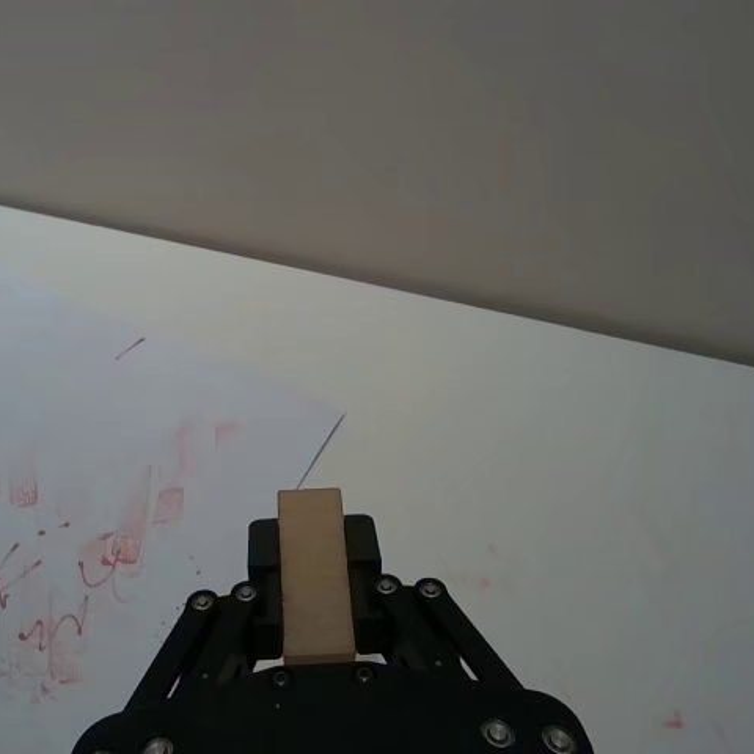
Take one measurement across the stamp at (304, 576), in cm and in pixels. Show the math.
True size ≈ 1.6 cm
Edge pixels: (280, 578), (348, 574)
Apparent size = √((348 - 280)² + (578 - 574)²) = 68 px
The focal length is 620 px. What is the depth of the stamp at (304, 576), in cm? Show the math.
Depth = focal length × true size / apparent size = 620 × 1.6 / 68 = 14.6 cm
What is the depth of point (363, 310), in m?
0.38
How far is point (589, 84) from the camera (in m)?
0.28
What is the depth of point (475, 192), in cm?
33.7
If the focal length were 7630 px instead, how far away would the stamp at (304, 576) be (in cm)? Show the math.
Depth = focal length × true size / apparent size = 7630 × 1.6 / 68 = 179.5 cm
